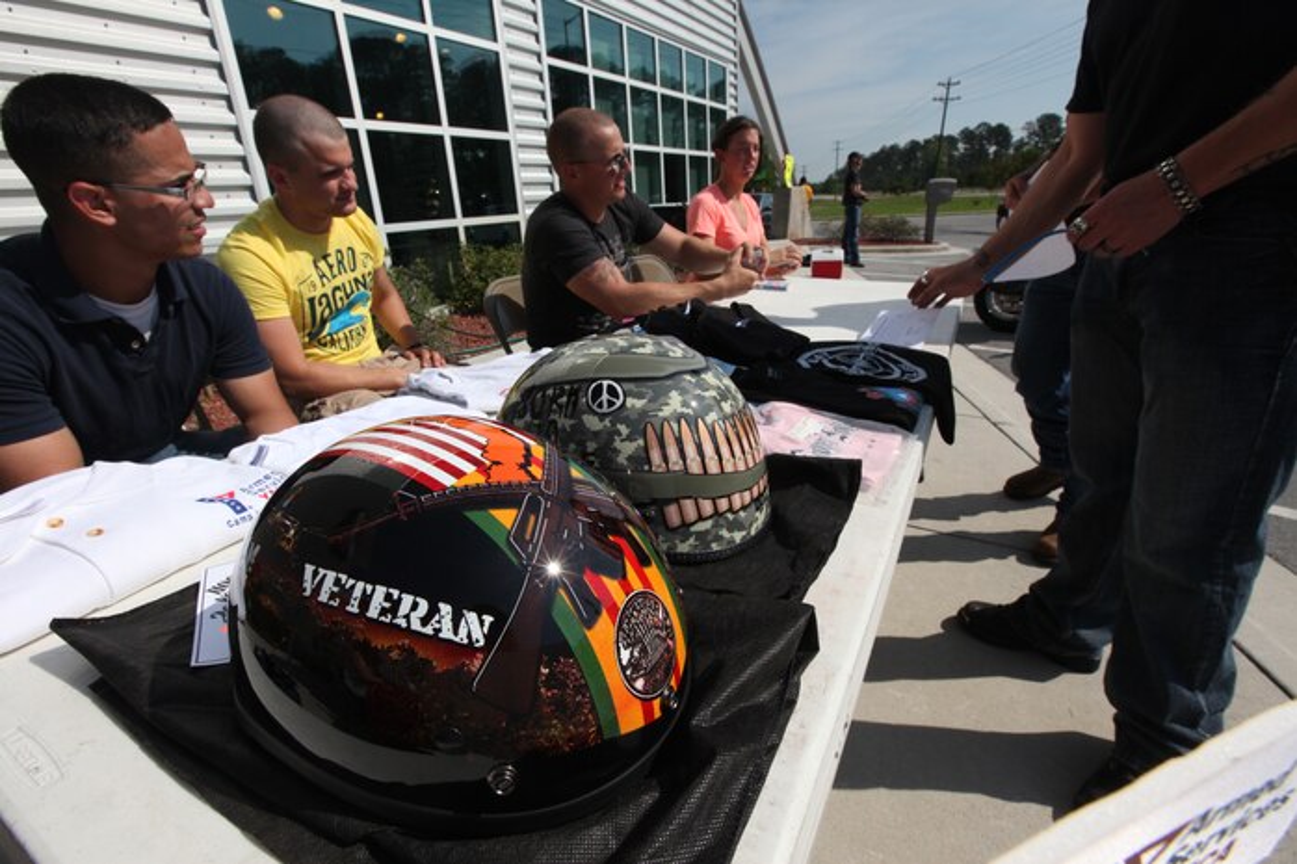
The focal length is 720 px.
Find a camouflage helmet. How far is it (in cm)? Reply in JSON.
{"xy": [655, 435], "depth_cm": 62.7}
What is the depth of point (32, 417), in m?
0.746
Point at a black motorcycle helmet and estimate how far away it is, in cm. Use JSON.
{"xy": [458, 628], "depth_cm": 43.3}
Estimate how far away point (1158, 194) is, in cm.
56.6
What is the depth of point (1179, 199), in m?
0.562
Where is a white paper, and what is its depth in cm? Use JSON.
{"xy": [212, 617], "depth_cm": 55.9}
